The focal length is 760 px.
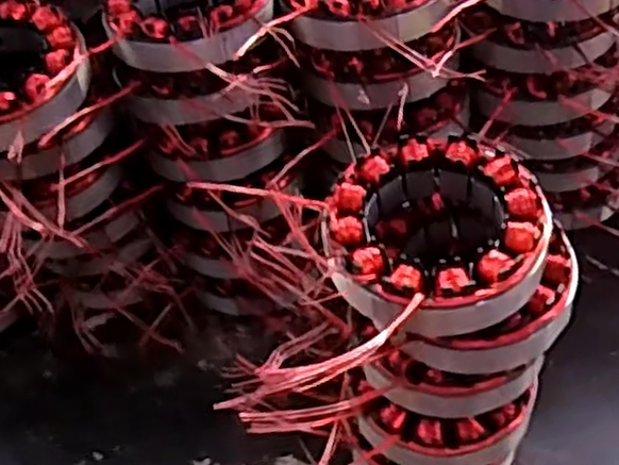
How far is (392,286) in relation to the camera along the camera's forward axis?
0.282 meters

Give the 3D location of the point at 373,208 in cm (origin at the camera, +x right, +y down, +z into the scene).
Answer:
(2.7, -1.1, 32.0)

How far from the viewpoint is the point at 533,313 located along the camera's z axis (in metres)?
0.302

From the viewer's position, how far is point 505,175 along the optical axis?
0.313m

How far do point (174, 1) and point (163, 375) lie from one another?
0.697 feet

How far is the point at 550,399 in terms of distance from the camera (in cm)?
41.8

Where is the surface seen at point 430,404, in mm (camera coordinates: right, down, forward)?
(54, 76, 351)

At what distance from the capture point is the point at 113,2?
1.232 ft

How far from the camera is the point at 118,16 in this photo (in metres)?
0.363

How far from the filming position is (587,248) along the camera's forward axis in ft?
1.555

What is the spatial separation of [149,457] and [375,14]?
260 millimetres

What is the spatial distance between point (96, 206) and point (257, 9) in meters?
0.138

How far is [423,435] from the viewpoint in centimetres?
34.5

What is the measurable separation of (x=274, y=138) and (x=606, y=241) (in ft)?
0.717

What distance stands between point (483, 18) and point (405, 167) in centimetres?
11.4

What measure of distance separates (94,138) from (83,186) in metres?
0.027

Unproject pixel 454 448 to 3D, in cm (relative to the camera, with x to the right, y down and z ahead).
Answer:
(6.3, 9.3, 34.4)

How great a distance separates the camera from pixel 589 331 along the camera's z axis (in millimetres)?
439
